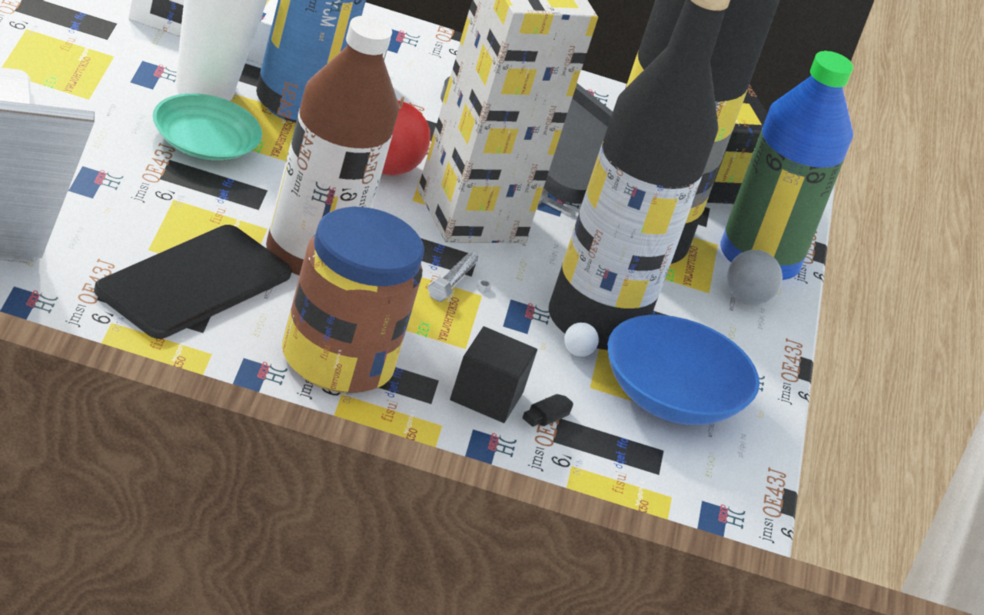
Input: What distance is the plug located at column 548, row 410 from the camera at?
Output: 1.96 m
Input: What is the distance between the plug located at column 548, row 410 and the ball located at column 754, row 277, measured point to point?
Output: 0.25 m
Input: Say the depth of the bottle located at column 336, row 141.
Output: 1.96 m
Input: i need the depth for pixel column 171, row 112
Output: 2.14 m
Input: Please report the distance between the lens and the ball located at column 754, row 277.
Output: 2.12 m
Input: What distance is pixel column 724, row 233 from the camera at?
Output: 2.20 m
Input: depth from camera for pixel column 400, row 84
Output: 2.28 m
